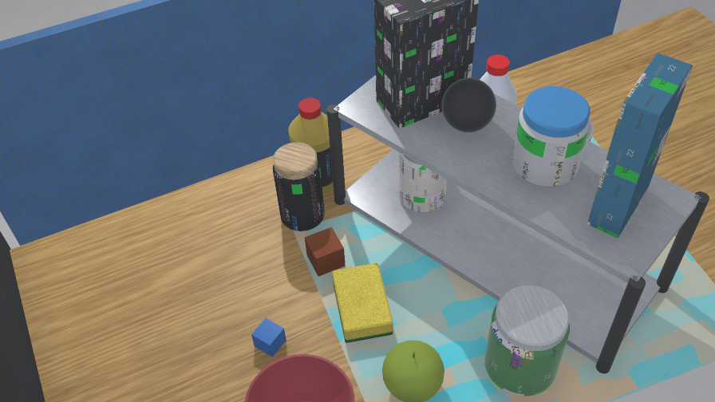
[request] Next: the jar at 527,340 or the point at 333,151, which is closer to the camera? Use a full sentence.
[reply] In the comparison between the jar at 527,340 and the point at 333,151, the closer to the camera is the jar at 527,340.
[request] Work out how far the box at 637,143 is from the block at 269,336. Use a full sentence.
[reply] A string stretched from the box at 637,143 to the block at 269,336 would measure 0.492 m.
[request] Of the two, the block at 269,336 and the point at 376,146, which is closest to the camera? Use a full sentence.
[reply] Of the block at 269,336 and the point at 376,146, nearest the camera position is the block at 269,336.
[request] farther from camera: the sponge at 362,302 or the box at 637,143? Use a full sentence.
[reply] Of the sponge at 362,302 and the box at 637,143, the camera is farther from the sponge.
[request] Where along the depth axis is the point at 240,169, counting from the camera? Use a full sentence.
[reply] The camera depth at the point at 240,169 is 1.213 m.
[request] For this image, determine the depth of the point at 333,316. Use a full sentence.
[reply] The camera is separated from the point at 333,316 by 1.034 m.
